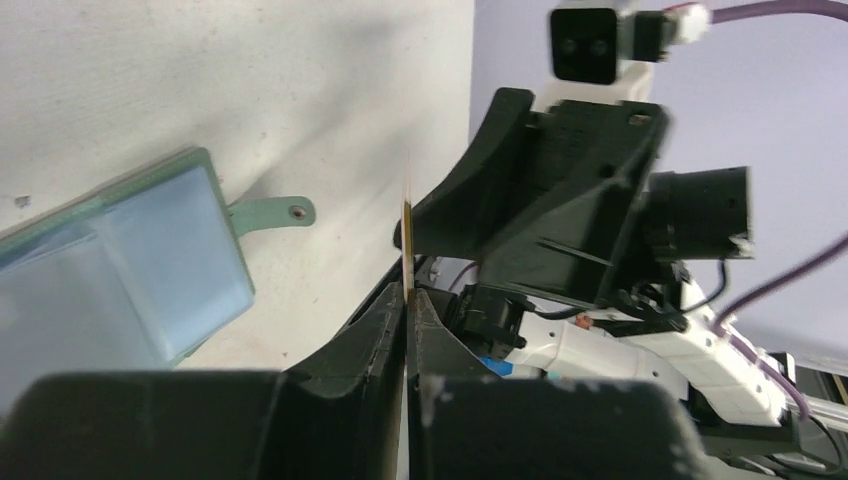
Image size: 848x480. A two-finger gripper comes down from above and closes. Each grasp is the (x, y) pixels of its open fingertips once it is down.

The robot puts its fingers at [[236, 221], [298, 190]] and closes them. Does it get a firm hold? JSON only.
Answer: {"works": true}

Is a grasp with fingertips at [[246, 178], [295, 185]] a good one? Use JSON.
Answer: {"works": false, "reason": "slips"}

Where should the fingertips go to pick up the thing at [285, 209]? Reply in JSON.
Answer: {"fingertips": [[268, 177], [276, 238]]}

